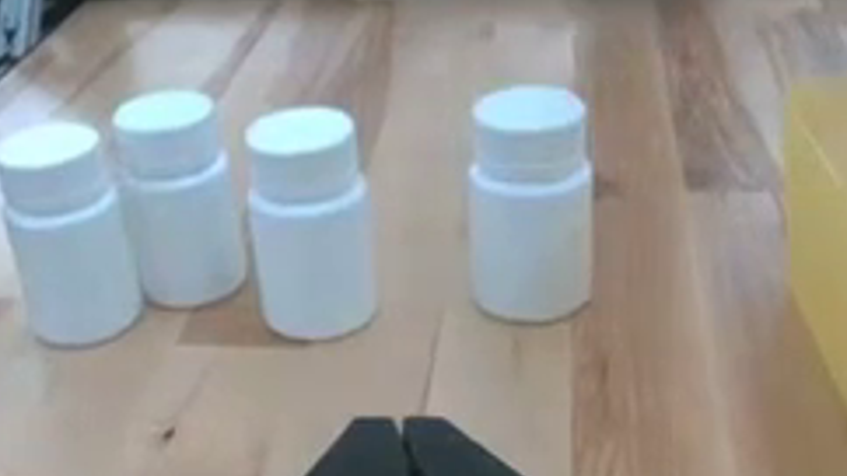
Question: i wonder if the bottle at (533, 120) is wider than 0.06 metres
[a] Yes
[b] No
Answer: b

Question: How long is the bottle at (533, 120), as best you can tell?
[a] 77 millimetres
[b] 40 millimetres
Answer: a

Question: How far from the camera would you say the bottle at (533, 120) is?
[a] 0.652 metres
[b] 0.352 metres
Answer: b

